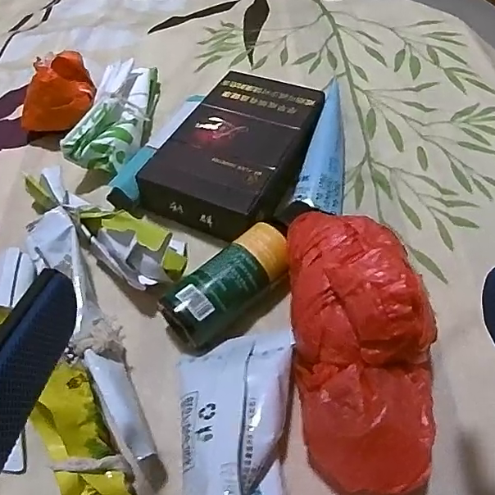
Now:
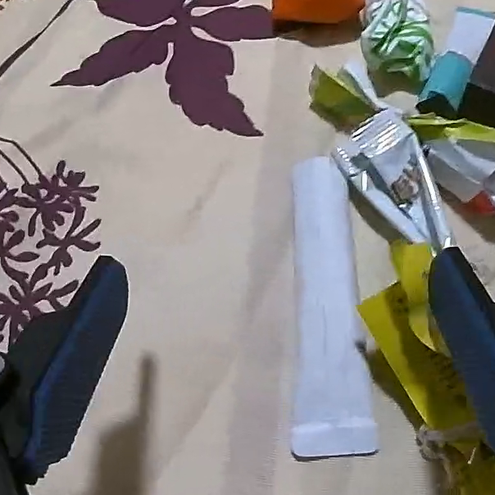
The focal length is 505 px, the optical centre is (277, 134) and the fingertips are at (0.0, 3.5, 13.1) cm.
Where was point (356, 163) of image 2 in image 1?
[37, 251]
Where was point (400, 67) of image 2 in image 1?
[99, 165]
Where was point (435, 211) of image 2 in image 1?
[78, 290]
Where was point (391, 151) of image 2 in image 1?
[54, 241]
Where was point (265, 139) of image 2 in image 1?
out of view
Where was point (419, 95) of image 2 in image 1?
[109, 188]
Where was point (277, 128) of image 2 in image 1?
[6, 223]
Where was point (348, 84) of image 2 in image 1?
[43, 186]
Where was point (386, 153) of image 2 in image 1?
[50, 243]
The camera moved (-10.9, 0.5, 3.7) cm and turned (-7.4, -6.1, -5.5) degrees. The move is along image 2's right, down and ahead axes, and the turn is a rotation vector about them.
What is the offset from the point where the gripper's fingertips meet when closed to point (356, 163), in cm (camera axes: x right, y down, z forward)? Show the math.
In image 1: (37, 251)
Lens distortion: too large to triangulate
Depth by eye ≈ 16.5 cm
Right of the camera = (x - centre x) × depth / focal length = (356 - 277) × 16.5 / 505 = 2.6 cm
Down from the camera = (y - centre y) × depth / focal length = (163 - 134) × 16.5 / 505 = 0.9 cm
From the fingertips = (right, down, depth) - fingertips = (2.6, 0.9, 16.5) - (0.0, 3.5, 13.1) = (2.6, -2.6, 3.4) cm
Between the fingers? no
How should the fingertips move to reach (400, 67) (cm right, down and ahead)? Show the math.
In image 1: (99, 165)
Lens distortion: small
Corrected for the turn = (99, 165) rotated by (7.4, 6.1, 5.5) degrees = (158, 86)
Disparity in x = 158 - 400 = -242 px
Pixels from centre = 158 - 277 = -119 px
Depth = (focal length × move right - pixels from centre × move ahead) / disparity = (505 × (-10.9) - (-119) × 3.7) / (-242) = (-5504.5 - (-440.3)) / (-242) = -5064.2 / (-242) = 20.9 cm
Right of the camera ≈ 5.2 cm
Down from the camera ≈ -2.9 cm
From the fingertips = (right, down, depth) - fingertips = (5.2, -2.9, 20.9) - (0.0, 3.5, 13.1) = (5.2, -6.4, 7.8) cm
Between the fingers? no
